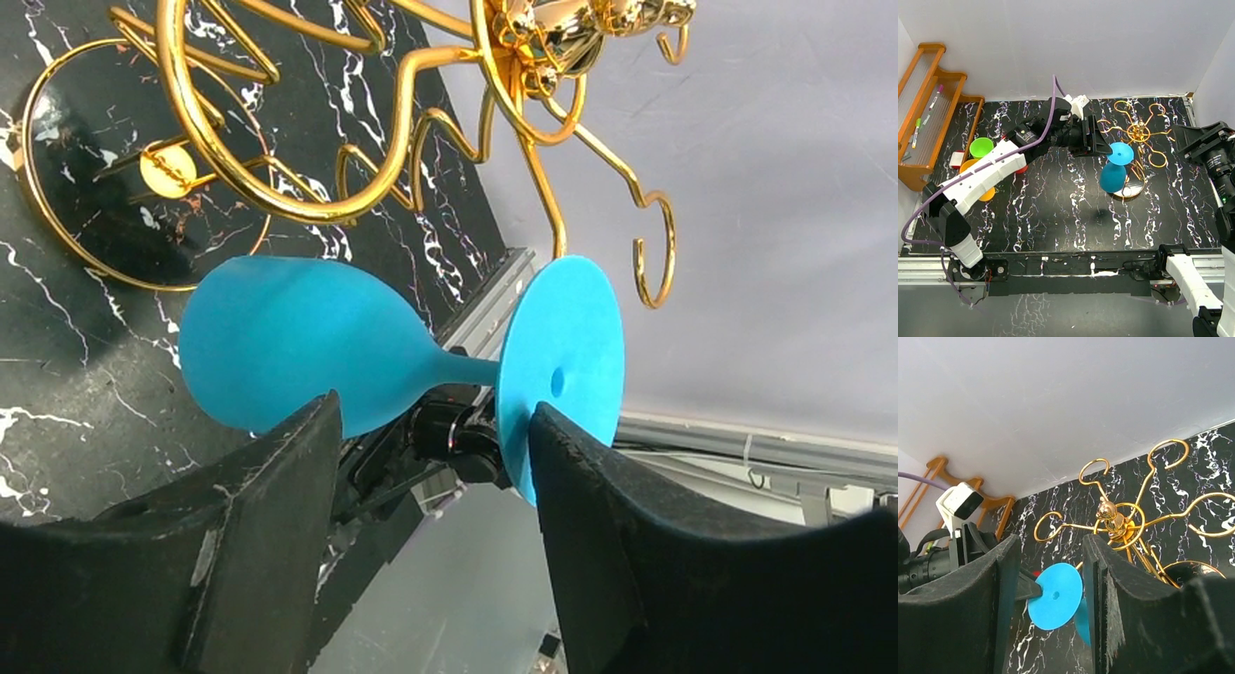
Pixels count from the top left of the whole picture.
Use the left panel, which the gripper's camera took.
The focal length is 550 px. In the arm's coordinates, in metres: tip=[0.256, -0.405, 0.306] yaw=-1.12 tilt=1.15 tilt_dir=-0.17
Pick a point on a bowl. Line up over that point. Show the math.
Bowl: at (287, 345)
Where the gripper would land: (219, 383)
Error right in the picture: about 0.009 m
Error up in the picture: about 0.016 m
Picture right, in the arm's axes = (cos(yaw), sin(yaw)) = (cos(-1.12), sin(-1.12)) = (0.436, -0.900)
Picture up, in the arm's axes = (-sin(yaw), cos(yaw)) = (0.900, 0.436)
Move = error right * picture right + error up * picture up = 0.009 * (0.436, -0.900) + 0.016 * (0.900, 0.436) = (0.018, -0.001) m
Target = tip + move = (0.256, -0.405) + (0.018, -0.001) = (0.274, -0.406) m
Distance to move = sqrt(0.018^2 + (-0.001)^2) = 0.018 m
Lined up already (within 0.02 m)? 0.018 < 0.02, so yes
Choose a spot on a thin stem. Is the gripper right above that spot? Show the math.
Thin stem: at (463, 368)
Where the gripper would land: (219, 383)
Error right in the picture: about 0.035 m
Error up in the picture: about 0.009 m
Picture right, in the arm's axes = (cos(yaw), sin(yaw)) = (cos(-1.12), sin(-1.12)) = (0.436, -0.900)
Picture up, in the arm's axes = (-sin(yaw), cos(yaw)) = (0.900, 0.436)
Move = error right * picture right + error up * picture up = 0.035 * (0.436, -0.900) + 0.009 * (0.900, 0.436) = (0.023, -0.028) m
Target = tip + move = (0.256, -0.405) + (0.023, -0.028) = (0.279, -0.433) m
Distance to move = sqrt(0.023^2 + (-0.028)^2) = 0.036 m
Lined up (within 0.02 m)? 0.036 >= 0.02, so no
